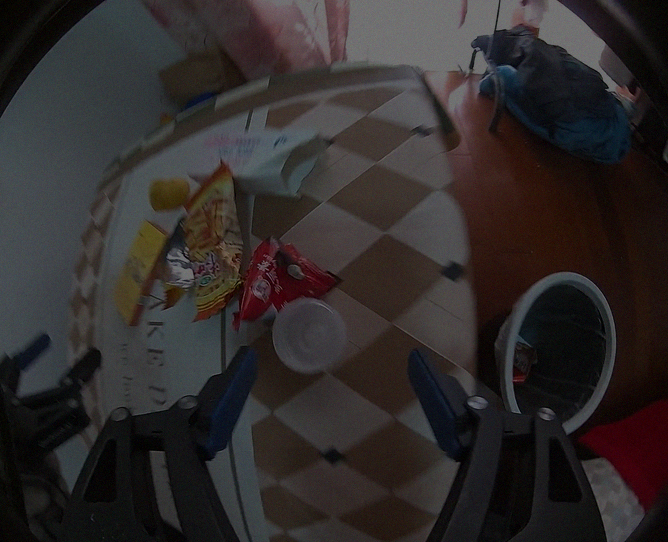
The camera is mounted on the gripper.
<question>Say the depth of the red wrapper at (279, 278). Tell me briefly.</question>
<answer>Depth: 14.7 centimetres.</answer>
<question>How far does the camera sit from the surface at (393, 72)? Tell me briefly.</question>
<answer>Depth: 19.5 centimetres.</answer>
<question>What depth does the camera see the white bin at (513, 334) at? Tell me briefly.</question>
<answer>Somewhere near 26.7 centimetres.</answer>
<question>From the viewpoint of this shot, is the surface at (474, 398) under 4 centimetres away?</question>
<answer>No.</answer>
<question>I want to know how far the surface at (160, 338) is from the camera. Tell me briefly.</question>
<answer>The surface at (160, 338) sits about 19.3 centimetres away.</answer>
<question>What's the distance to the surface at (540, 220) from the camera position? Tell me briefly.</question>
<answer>I'd estimate 51.5 centimetres.</answer>
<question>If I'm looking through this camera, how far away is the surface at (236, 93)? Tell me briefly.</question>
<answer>24.4 centimetres from the camera.</answer>
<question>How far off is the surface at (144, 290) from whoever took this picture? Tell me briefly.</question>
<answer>The camera is 19.8 centimetres from the surface at (144, 290).</answer>
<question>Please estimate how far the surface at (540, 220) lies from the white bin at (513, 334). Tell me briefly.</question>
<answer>Approximately 47.7 centimetres.</answer>
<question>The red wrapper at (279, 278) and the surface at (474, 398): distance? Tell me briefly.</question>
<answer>I'd say 11.6 centimetres.</answer>
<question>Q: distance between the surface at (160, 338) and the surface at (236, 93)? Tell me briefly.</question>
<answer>It's about 29.6 centimetres.</answer>
